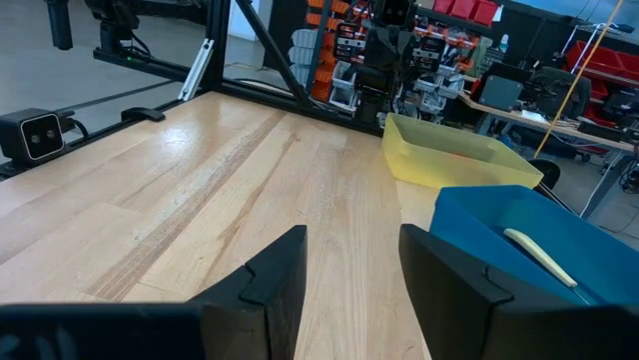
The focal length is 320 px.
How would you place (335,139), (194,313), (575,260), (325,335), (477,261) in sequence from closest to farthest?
(194,313) → (477,261) → (325,335) → (575,260) → (335,139)

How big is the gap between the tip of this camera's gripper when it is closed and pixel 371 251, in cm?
28.0

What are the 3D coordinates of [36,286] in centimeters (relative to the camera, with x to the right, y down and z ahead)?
(-22.0, 8.1, 24.8)

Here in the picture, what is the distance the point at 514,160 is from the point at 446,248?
65.6 centimetres

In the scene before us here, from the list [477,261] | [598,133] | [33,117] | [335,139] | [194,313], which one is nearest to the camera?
[194,313]

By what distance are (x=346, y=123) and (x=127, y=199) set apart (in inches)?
19.59

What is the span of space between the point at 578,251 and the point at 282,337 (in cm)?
50.0

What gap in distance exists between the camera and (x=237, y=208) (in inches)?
14.93

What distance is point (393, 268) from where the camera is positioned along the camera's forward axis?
1.191 ft

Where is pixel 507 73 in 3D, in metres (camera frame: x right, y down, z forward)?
(1.191, -0.693, 2.061)

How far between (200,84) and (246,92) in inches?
4.08

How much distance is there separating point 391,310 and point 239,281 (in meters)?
0.278

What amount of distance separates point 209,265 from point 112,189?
0.494 ft

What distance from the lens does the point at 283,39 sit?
296.8cm

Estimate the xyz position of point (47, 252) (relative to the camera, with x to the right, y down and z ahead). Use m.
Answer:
(-0.234, 0.060, 0.273)

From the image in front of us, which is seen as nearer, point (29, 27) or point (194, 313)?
point (194, 313)

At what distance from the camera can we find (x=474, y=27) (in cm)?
200.9

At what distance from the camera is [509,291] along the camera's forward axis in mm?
62

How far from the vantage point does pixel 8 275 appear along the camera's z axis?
0.820 ft

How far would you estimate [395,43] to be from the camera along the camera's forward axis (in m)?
0.535

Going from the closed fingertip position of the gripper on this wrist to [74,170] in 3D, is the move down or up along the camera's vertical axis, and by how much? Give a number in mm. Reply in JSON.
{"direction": "up", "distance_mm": 31}

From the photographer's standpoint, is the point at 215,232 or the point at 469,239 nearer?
the point at 215,232

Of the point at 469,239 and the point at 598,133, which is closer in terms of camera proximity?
the point at 469,239

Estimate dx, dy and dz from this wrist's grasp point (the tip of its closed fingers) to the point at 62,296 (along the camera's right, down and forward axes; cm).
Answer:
(-20.5, 6.7, 13.1)

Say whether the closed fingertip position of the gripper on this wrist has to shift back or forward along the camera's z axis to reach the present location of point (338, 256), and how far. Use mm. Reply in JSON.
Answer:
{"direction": "forward", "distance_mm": 251}

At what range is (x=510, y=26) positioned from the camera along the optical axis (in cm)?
369.4

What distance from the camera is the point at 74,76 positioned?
2.818m
